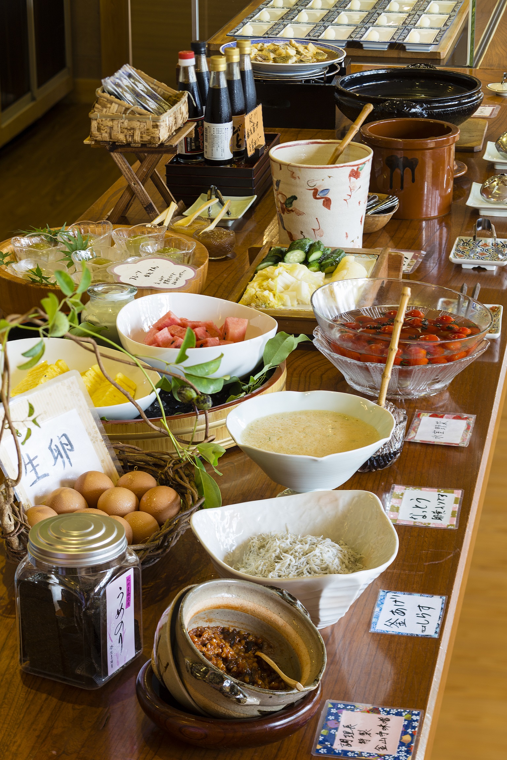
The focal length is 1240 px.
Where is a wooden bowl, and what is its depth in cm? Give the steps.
Position in the image: (219, 726)
Opposite edges: (141, 708), (304, 725)
Size in the image = √((304 - 141)² + (725 - 708)²) = 164 px
Actual size ≈ 14.8 cm
Depth = focal length × actual size / size in the image = 1240 × 14.8 / 164 = 111.9 cm
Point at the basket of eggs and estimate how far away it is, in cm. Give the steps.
Position in the image: (134, 500)
Opposite edges: (26, 511), (202, 498)
Size in the image = √((202 - 26)² + (511 - 498)²) = 176 px
Actual size ≈ 19.0 cm
Depth = focal length × actual size / size in the image = 1240 × 19.0 / 176 = 133.9 cm
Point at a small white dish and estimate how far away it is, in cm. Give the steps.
Position in the image: (313, 521)
Opposite edges: (191, 527), (397, 552)
Size in the image = √((397 - 191)² + (552 - 527)²) = 208 px
Actual size ≈ 21.4 cm
Depth = focal length × actual size / size in the image = 1240 × 21.4 / 208 = 127.6 cm
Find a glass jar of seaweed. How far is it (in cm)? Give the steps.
Position in the image: (79, 601)
Opposite edges: (78, 685), (79, 514)
Size in the image = √((79 - 78)² + (685 - 514)²) = 171 px
Actual size ≈ 16.1 cm
Depth = focal length × actual size / size in the image = 1240 × 16.1 / 171 = 116.7 cm
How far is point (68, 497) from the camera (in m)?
1.314
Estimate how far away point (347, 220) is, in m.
2.050
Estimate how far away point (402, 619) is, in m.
1.297
